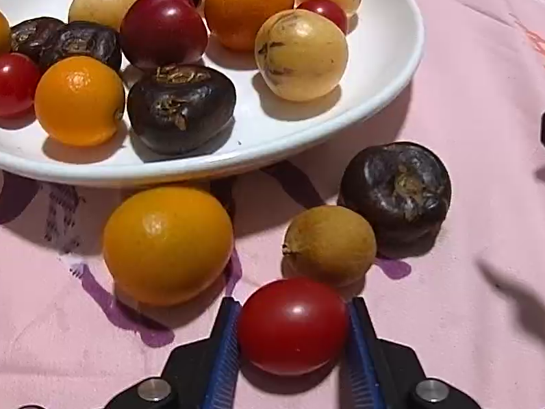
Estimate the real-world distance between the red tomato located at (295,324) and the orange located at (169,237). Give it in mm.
42 millimeters
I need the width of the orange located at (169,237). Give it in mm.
39 millimeters
